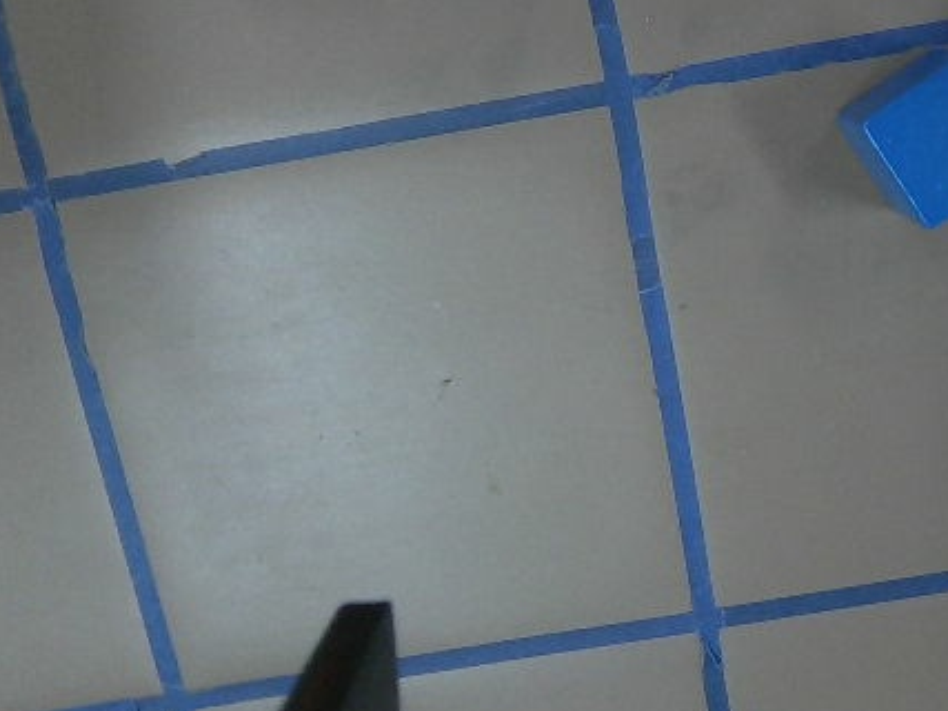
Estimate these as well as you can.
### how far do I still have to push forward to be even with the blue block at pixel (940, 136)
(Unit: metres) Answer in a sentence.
Along the tool axis, the blue block at pixel (940, 136) sits beyond the tool tip by 0.225 metres.

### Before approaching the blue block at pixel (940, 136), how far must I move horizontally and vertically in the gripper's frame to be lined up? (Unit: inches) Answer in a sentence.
The in-plane displacement from the gripper axis to the blue block at pixel (940, 136) amounts to 4.0 inches to the right and 2.9 inches up.

